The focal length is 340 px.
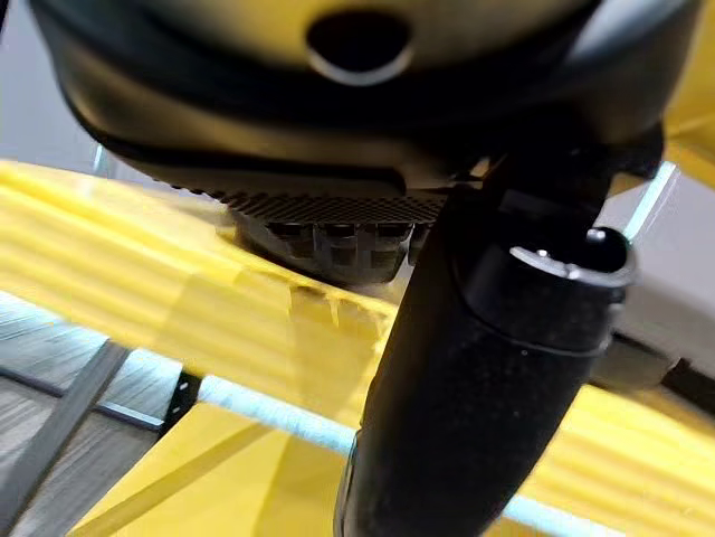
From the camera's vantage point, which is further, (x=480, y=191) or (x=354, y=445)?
(x=354, y=445)

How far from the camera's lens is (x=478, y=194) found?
6.3cm

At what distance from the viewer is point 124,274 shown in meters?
0.14

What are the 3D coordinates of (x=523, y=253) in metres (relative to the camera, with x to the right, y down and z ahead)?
(0.027, -0.005, 0.061)

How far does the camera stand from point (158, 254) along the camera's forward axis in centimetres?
13.0

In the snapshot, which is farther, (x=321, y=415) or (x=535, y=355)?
(x=321, y=415)

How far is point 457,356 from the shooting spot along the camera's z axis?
0.226ft

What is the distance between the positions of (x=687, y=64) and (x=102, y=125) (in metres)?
0.10

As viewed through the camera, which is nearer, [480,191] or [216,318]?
[480,191]

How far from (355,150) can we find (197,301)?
9.9 cm

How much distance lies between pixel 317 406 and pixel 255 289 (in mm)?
50

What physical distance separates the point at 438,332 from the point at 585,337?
26 mm

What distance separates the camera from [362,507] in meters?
0.08

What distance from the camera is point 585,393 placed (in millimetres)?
178

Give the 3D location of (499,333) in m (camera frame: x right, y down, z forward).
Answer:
(0.024, 0.010, 0.065)

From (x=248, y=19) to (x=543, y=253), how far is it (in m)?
0.06

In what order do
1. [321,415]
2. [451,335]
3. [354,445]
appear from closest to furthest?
[451,335] → [354,445] → [321,415]

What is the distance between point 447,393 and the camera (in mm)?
70

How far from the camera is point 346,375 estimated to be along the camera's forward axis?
0.414 ft

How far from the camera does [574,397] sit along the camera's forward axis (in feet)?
0.22

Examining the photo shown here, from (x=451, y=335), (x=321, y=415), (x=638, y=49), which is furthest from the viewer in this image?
(x=321, y=415)

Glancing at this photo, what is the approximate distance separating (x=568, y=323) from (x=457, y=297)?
0.065 feet

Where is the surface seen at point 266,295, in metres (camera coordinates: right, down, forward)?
(-0.040, 0.005, 0.128)
